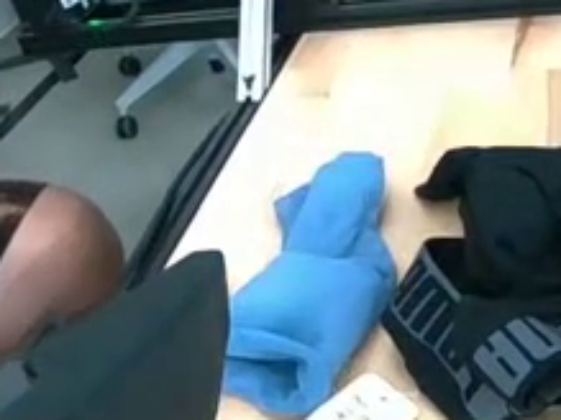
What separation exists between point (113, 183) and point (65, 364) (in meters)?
2.151

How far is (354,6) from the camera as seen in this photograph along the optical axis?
2.233ft

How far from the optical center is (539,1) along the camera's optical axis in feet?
2.038

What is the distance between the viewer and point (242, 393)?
39.9 cm

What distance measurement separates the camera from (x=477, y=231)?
39.3 cm

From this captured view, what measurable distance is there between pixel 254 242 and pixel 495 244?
16.0cm

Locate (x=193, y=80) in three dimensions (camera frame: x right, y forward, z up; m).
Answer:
(-0.256, 2.535, 0.395)

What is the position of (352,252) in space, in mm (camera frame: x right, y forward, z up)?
(39, 441, -22)

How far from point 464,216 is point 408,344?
75 mm

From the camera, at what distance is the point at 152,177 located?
2.159m

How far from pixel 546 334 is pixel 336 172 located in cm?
17.9

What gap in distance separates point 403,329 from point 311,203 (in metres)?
0.110

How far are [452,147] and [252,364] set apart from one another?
0.201 meters

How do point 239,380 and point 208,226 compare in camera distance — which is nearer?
point 239,380

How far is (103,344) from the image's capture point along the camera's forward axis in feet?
0.264

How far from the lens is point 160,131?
233.2 cm

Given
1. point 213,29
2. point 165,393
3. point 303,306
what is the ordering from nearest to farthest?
point 165,393
point 303,306
point 213,29

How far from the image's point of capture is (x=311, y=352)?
384 mm

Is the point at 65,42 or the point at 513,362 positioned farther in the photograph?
the point at 65,42

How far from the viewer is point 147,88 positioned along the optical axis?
244.6 cm

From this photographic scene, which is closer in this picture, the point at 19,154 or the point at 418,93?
the point at 418,93

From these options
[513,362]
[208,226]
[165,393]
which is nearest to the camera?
[165,393]

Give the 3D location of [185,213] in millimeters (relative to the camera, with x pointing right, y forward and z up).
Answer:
(-57, 534, -1)
